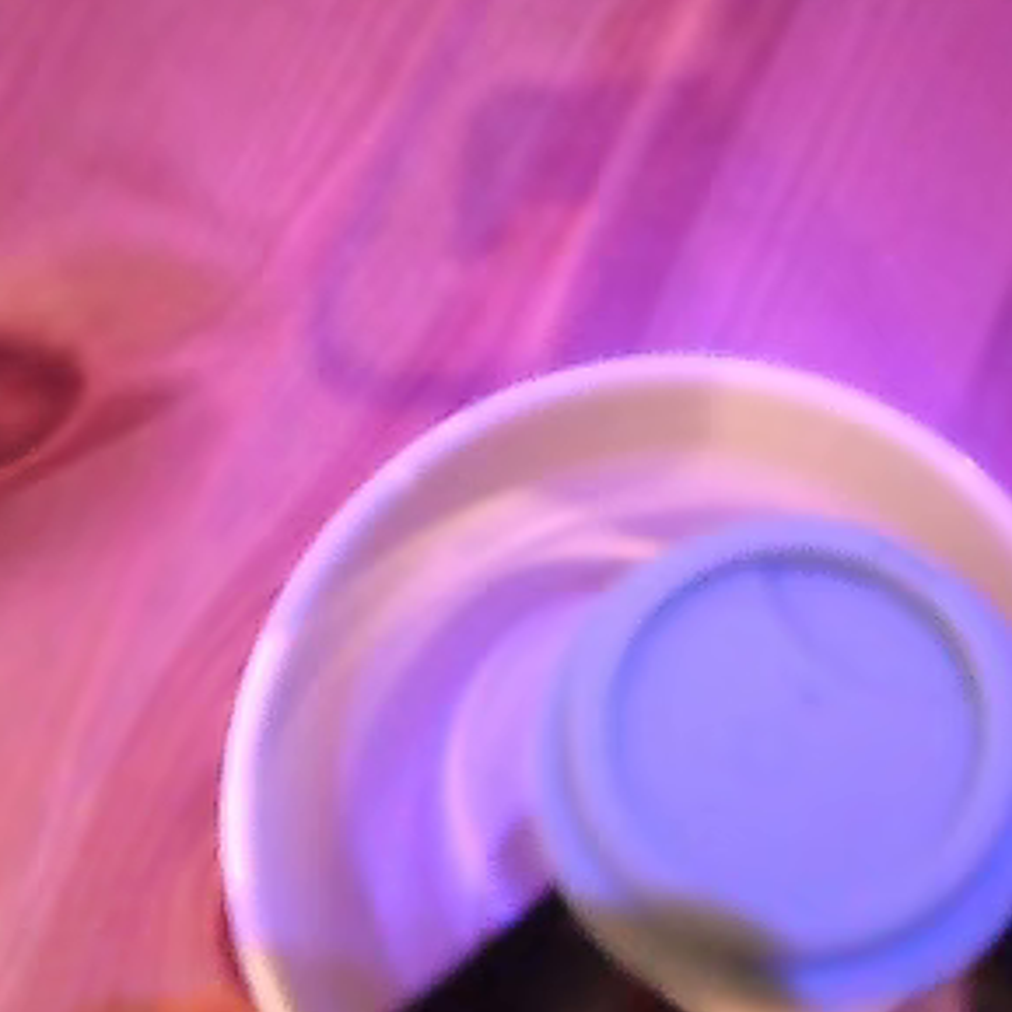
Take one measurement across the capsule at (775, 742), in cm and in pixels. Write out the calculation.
Physical span ≈ 3.1 cm
Edges: (662, 558), (926, 988)
Span in pixels = √((926 - 662)² + (988 - 558)²) = 505 px
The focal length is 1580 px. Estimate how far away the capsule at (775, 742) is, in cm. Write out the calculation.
Distance from the camera = focal length × physical span / span in pixels = 1580 × 3.1 / 505 = 9.7 cm
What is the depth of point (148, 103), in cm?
23.5
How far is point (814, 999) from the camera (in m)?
0.09
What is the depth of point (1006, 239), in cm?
23.8
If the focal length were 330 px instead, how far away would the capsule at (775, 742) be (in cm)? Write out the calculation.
Distance from the camera = focal length × physical span / span in pixels = 330 × 3.1 / 505 = 2.0 cm
